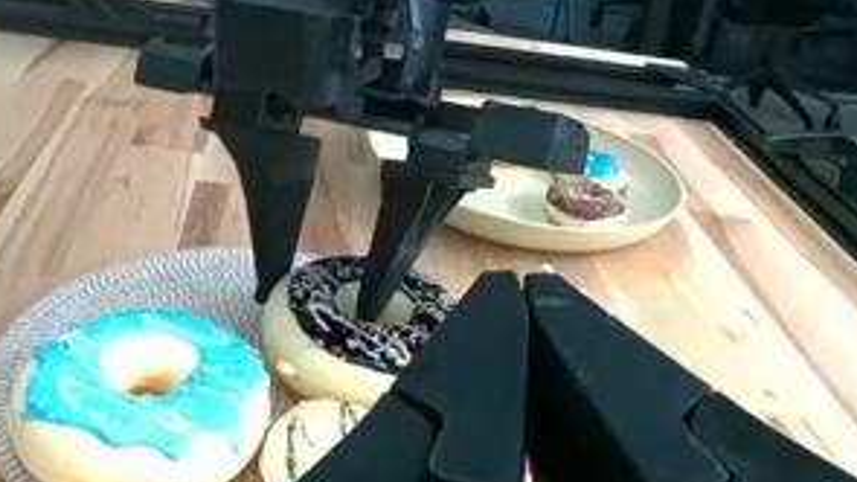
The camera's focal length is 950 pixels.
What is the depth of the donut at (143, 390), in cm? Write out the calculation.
Real span ≈ 8.1 cm
Edge pixels: (13, 407), (268, 407)
Span in pixels = 268 - 13 = 255 px
Depth = focal length * real span / span in pixels = 950 * 8.1 / 255 = 30.2 cm
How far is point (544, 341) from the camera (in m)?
0.085
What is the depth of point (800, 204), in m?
0.674
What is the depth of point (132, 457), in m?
0.289
